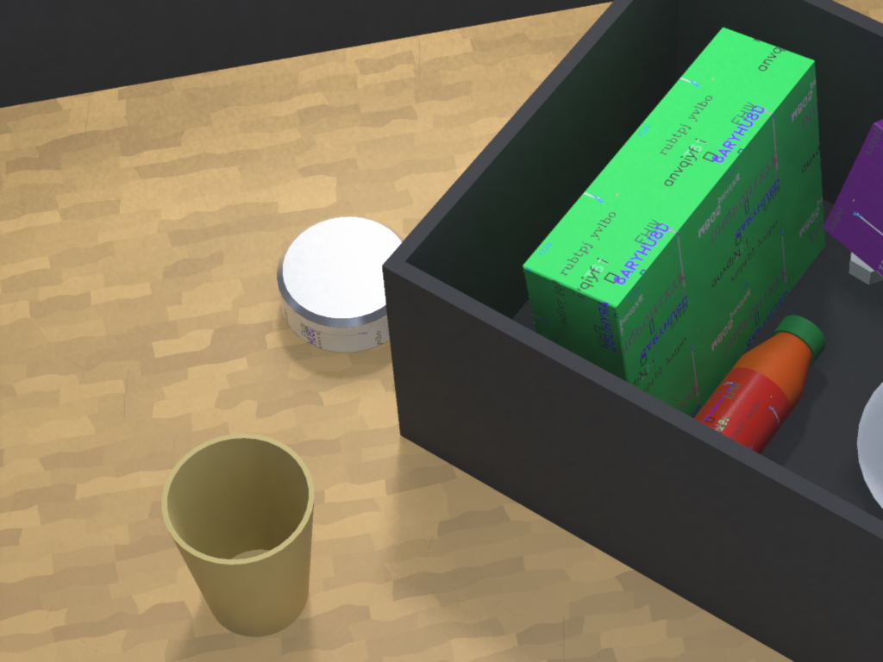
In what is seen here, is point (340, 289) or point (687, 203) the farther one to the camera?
point (340, 289)

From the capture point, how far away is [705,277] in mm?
1403

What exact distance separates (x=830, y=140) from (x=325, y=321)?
12.96 inches

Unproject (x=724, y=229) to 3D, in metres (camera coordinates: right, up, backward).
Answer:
(0.160, 0.057, -1.399)

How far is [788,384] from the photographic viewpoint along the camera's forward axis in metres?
1.443

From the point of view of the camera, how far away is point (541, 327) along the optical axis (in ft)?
4.541

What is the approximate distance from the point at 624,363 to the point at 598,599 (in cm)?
14.6

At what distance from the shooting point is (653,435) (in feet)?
4.254

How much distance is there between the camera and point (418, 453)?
147.4 cm

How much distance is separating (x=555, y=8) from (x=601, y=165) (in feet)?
1.329

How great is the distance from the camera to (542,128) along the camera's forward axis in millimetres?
1421

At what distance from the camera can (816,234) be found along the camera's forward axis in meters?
1.516

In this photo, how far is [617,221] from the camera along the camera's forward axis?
135.9cm

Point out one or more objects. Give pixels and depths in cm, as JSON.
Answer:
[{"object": "cup", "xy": [241, 521], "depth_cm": 141.5}, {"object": "can", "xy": [337, 284], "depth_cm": 150.6}]

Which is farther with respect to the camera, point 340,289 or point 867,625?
point 340,289

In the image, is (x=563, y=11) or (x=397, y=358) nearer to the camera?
(x=397, y=358)

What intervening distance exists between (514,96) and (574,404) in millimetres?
364

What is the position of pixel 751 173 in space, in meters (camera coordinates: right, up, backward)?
(0.175, 0.089, -1.401)
